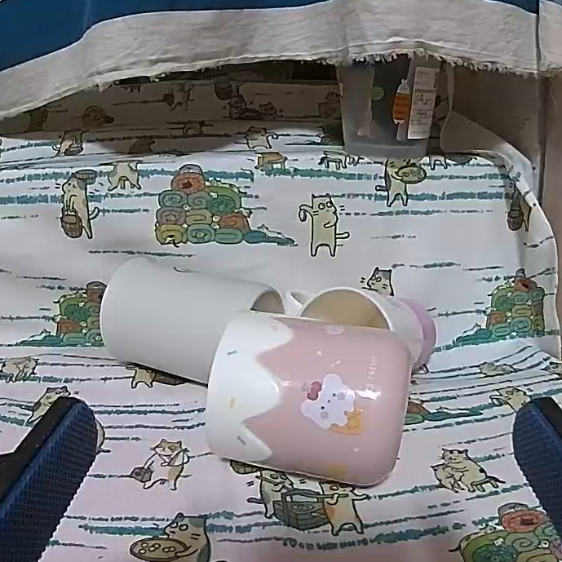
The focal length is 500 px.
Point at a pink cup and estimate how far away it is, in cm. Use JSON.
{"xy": [311, 410], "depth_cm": 22.0}
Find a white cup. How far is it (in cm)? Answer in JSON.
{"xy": [177, 316], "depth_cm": 32.0}
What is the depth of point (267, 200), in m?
0.40
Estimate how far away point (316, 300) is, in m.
0.34
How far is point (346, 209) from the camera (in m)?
0.41
